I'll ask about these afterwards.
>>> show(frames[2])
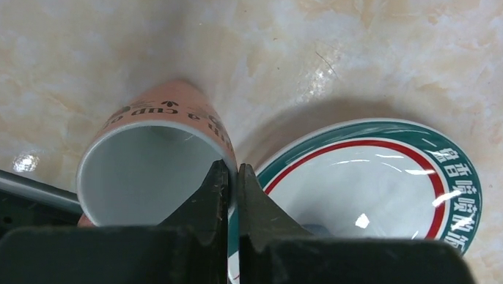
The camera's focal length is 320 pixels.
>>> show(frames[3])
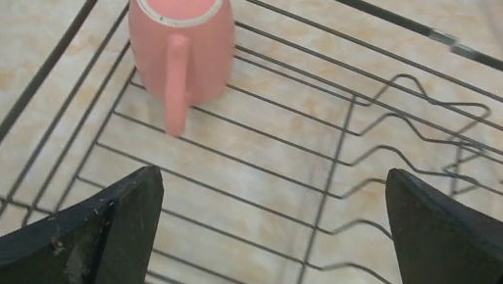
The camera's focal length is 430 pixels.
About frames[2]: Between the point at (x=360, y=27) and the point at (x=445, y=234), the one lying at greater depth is the point at (x=445, y=234).
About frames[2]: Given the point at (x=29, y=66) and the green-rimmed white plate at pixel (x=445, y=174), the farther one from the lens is the green-rimmed white plate at pixel (x=445, y=174).
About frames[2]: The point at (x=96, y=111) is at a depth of 202 millimetres.
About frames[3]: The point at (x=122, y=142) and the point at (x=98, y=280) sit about 284 millimetres from each other.
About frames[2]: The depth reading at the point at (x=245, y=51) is 198 millimetres.
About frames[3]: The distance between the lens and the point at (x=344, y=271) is 358 millimetres.
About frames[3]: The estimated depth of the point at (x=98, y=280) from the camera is 100 millimetres.
